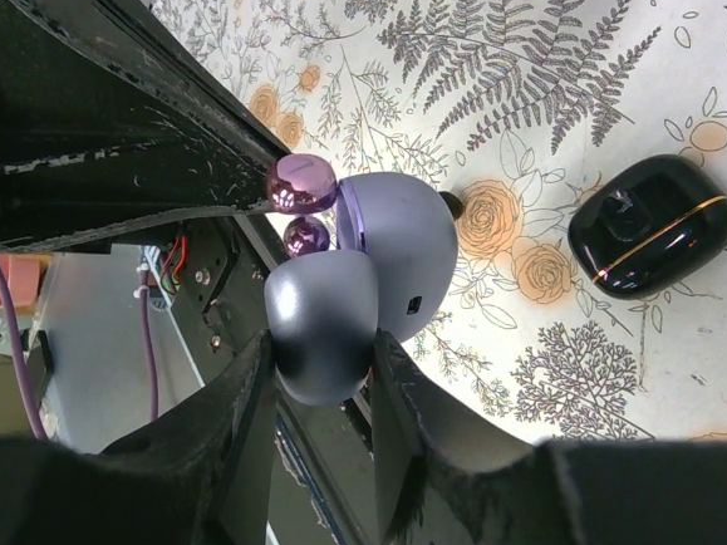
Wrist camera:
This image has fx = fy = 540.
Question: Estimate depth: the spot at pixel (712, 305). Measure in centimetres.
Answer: The camera is 20.8 centimetres from the spot at pixel (712, 305).

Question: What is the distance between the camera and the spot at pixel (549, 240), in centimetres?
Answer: It's 25.2 centimetres away.

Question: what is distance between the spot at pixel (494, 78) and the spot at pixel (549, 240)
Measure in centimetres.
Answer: Roughly 8.7 centimetres in a straight line.

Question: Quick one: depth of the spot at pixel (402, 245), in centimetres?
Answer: Looks like 12.9 centimetres.

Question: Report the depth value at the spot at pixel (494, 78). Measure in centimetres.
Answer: About 27.4 centimetres from the camera.

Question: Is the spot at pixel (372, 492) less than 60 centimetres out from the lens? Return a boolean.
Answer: True

